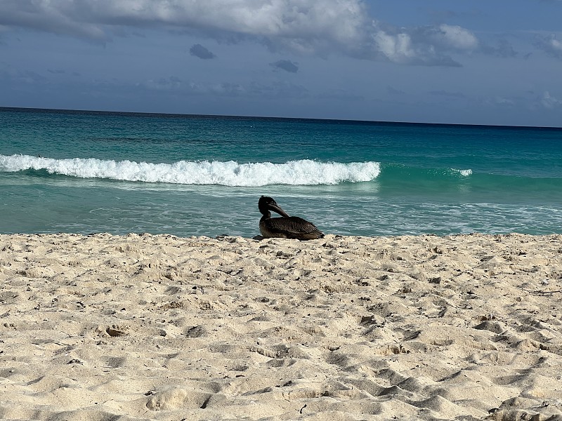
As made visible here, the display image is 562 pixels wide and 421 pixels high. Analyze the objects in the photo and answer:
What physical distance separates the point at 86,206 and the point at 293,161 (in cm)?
1435

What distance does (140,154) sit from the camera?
2709 cm

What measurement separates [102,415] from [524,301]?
13.6 ft

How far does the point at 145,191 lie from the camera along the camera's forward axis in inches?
628

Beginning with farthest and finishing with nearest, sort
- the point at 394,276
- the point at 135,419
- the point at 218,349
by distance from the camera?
the point at 394,276, the point at 218,349, the point at 135,419

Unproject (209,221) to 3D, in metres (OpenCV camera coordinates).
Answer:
(-1.36, 0.21, 11.35)

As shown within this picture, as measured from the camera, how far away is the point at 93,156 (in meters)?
26.0

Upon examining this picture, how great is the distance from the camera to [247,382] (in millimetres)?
3406

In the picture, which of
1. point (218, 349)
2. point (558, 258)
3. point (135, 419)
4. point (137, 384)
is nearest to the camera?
point (135, 419)

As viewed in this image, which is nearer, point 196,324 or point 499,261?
point 196,324

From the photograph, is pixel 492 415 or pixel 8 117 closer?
pixel 492 415

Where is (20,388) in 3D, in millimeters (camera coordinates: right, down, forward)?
(-1382, 943, 3146)

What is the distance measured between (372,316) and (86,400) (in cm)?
256

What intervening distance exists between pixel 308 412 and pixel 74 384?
1.28m

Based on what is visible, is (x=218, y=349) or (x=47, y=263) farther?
(x=47, y=263)

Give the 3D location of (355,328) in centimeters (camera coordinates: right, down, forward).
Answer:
(59, 92, 466)

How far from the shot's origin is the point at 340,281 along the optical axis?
6.12 m

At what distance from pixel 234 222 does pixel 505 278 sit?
5.96m

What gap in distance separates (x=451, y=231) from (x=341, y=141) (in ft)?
111

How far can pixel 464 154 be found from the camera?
3366 centimetres

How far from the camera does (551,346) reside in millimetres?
4285

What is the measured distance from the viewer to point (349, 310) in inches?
201

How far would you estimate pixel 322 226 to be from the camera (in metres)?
11.2
